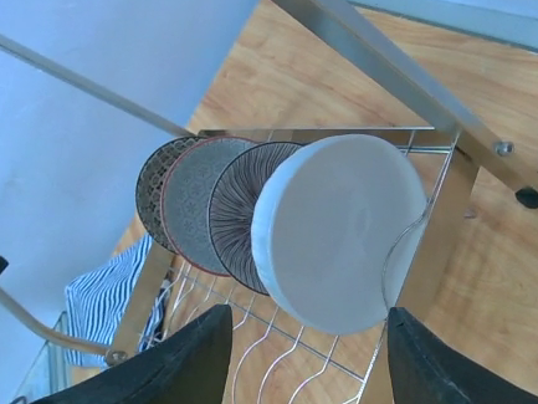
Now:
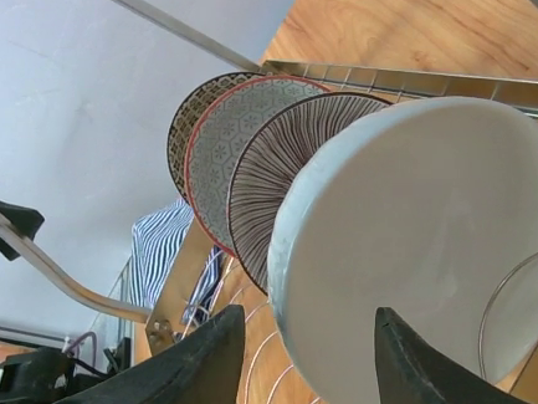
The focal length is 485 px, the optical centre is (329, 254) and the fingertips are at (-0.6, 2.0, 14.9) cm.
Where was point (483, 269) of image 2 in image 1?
[379, 237]
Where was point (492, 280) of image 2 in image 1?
[385, 245]
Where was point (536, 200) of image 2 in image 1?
[402, 193]
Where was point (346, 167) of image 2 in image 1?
[291, 184]
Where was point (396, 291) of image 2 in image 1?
[330, 265]
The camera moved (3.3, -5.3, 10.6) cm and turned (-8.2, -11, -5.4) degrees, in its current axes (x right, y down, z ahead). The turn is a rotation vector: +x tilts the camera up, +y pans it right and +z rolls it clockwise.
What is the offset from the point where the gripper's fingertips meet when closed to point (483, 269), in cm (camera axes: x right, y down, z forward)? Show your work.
Same point in image 1: (379, 237)
Lens distortion: small
Without the rotation = (379, 237) rotated by (8.2, 11, 5.4) degrees = (483, 174)
Shift in y = 174 - 269 = -95 px
Pixels from centre = 174 - 254 = -80 px
Depth = (focal length * move down - pixels from centre * move ahead) / shift = (485 * (-5.3) - (-80) * 10.6) / (-95) = (-2570.5 - (-848)) / (-95) = -1722.5 / (-95) = 18.1 cm
Right of the camera = (x - centre x) * depth / focal length = (483 - 329) * 18.1 / 485 = 5.7 cm
Down from the camera = (y - centre y) * depth / focal length = (269 - 254) * 18.1 / 485 = 0.6 cm
Offset = (right, down, depth) - fingertips = (5.7, 0.6, 18.1) - (-0.6, 2.0, 14.9) = (6.3, -1.4, 3.2) cm
Would the fingertips close on that exact spot? no
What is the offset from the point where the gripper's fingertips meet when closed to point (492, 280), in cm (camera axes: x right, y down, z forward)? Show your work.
Same point in image 1: (385, 245)
Lens distortion: small
Without the rotation = (385, 245) rotated by (8.2, 11, 5.4) degrees = (488, 183)
Shift in y = 183 - 280 = -97 px
Pixels from centre = 183 - 254 = -71 px
Depth = (focal length * move down - pixels from centre * move ahead) / shift = (485 * (-5.3) - (-71) * 10.6) / (-97) = (-2570.5 - (-752.6)) / (-97) = -1817.9 / (-97) = 18.7 cm
Right of the camera = (x - centre x) * depth / focal length = (492 - 329) * 18.7 / 485 = 6.3 cm
Down from the camera = (y - centre y) * depth / focal length = (280 - 254) * 18.7 / 485 = 1.0 cm
Offset = (right, down, depth) - fingertips = (6.3, 1.0, 18.7) - (-0.6, 2.0, 14.9) = (6.9, -1.0, 3.8) cm
Would the fingertips close on that exact spot? no
